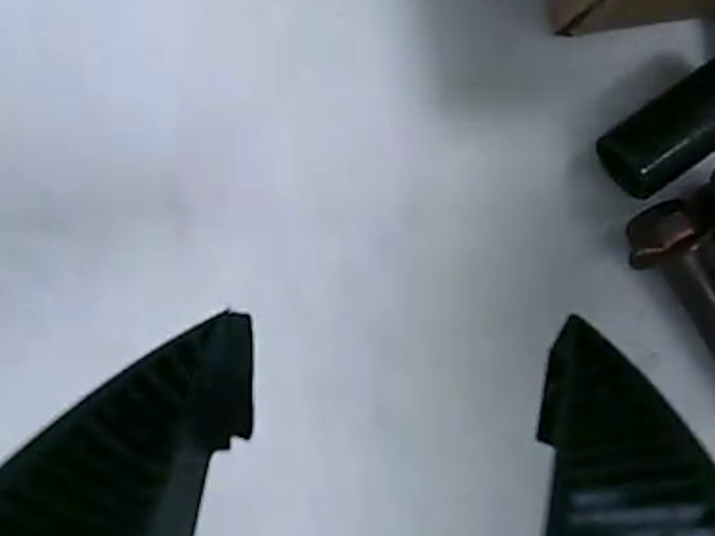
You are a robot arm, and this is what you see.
The distance between the lens and the surface at (421, 500) is 21 cm.
The distance between the lens and the surface at (177, 63) is 20 cm.
The distance between the lens and the surface at (497, 345) is 21 cm.
The distance between the lens and the surface at (615, 489) is 10 cm.
The distance between the lens and the surface at (598, 474) is 10 cm.
The distance between the lens and the surface at (91, 122) is 20 cm.
The camera is separated from the surface at (581, 125) by 21 cm.
